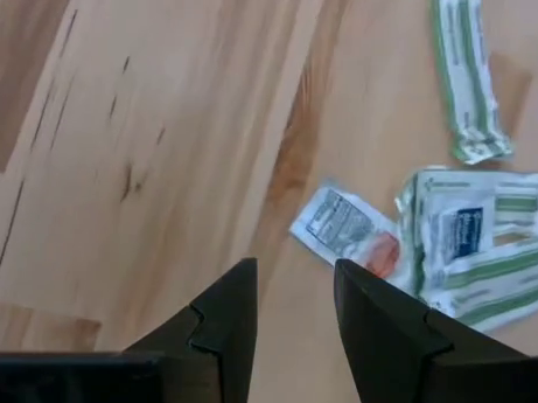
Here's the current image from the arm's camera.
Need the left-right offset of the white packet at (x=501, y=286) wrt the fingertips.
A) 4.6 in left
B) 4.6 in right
B
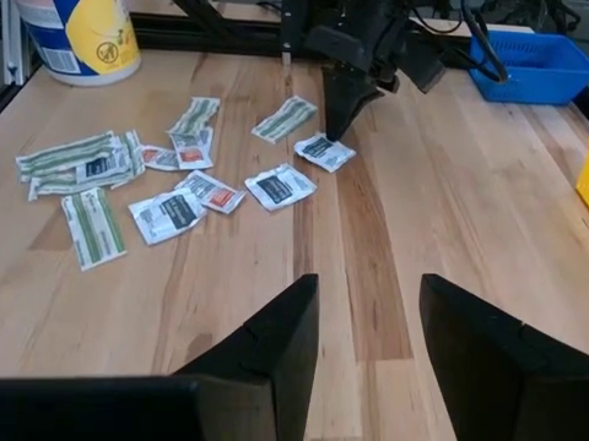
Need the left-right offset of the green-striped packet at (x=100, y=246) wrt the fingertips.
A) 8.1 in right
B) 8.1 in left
B
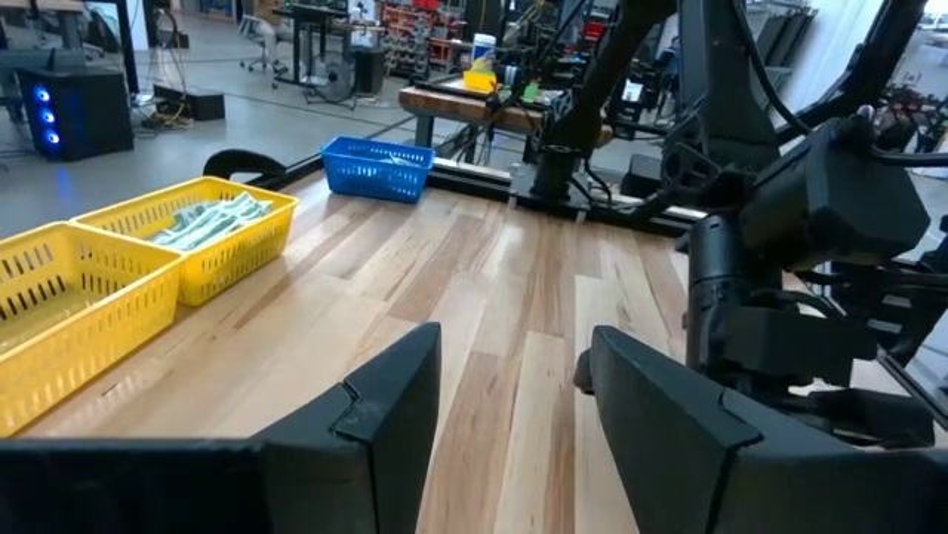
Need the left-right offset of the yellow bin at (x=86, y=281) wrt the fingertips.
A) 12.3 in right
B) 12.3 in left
B
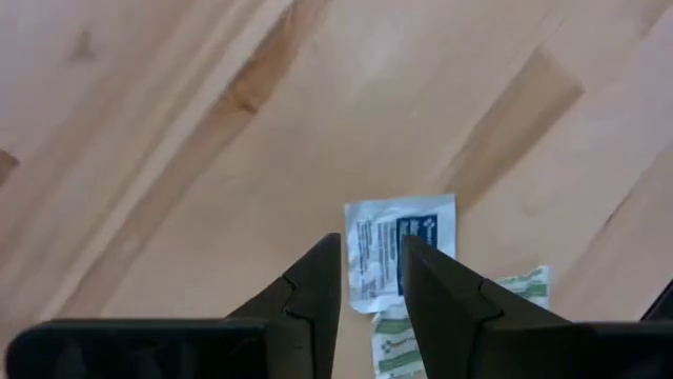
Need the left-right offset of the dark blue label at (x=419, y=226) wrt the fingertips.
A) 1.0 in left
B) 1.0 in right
B
